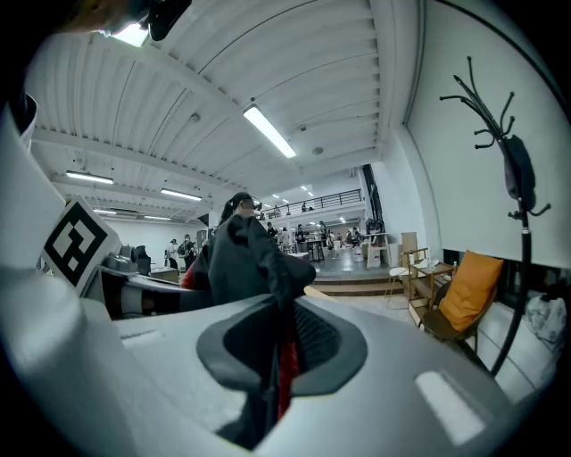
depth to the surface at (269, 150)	2.35 m
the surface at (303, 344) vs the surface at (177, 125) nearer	the surface at (303, 344)
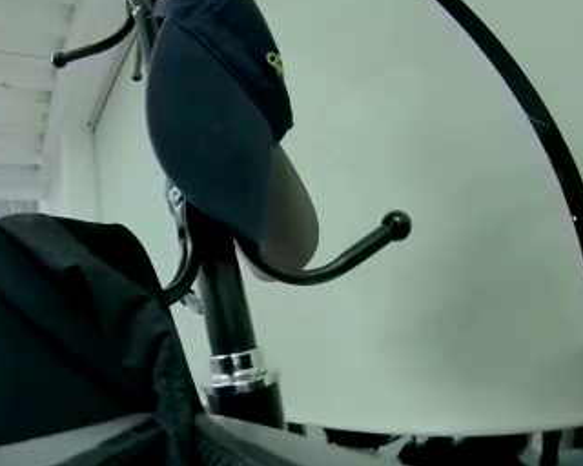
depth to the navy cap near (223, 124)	0.15 m
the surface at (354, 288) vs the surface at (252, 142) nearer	the surface at (252, 142)
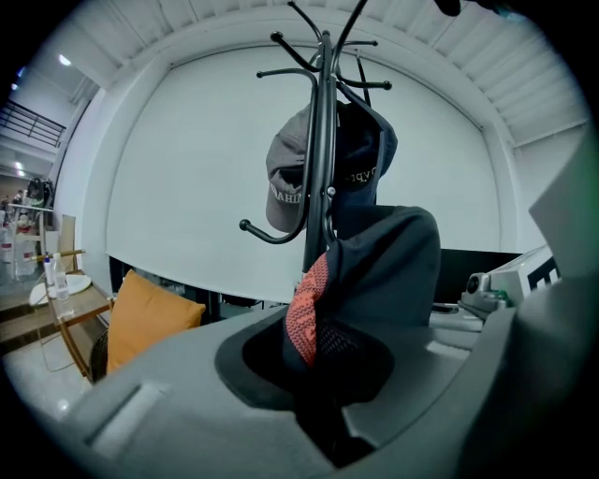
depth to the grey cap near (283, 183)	0.23 m
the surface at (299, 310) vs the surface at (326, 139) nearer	the surface at (299, 310)
